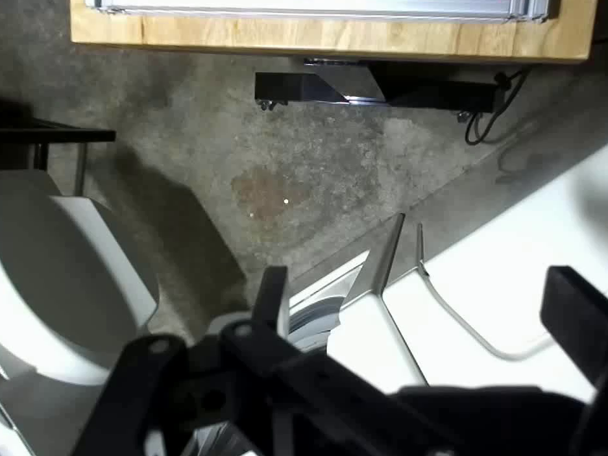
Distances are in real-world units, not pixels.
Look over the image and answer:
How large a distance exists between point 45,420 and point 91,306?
20.2cm

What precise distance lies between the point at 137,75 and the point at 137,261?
2.472 ft

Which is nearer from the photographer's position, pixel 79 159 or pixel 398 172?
pixel 398 172

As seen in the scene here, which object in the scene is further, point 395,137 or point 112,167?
point 112,167

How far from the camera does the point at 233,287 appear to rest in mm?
1546

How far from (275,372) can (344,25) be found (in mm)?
534

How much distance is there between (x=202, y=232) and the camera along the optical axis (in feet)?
5.069

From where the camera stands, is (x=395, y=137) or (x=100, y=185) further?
(x=100, y=185)

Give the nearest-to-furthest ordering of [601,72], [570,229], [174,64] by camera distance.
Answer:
[570,229]
[601,72]
[174,64]

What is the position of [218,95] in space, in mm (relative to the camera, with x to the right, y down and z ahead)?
(-257, -402, 1460)

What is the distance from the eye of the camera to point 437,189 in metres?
1.339

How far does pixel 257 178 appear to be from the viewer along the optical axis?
147.2 centimetres

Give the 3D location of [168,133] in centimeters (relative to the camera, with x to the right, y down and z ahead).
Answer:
(-42.5, -29.8, 152.0)

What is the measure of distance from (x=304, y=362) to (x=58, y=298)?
812mm

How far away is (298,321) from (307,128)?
603 mm

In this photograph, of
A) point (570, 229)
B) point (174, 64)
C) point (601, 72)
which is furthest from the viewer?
point (174, 64)

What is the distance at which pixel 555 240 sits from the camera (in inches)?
18.73

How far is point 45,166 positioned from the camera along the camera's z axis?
1.365 m

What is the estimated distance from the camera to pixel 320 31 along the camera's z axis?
1.847 feet

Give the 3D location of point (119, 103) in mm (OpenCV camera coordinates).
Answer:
(-586, -396, 1546)

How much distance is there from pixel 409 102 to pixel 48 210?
0.861 meters

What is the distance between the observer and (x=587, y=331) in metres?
0.130

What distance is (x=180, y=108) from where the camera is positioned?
1499 mm
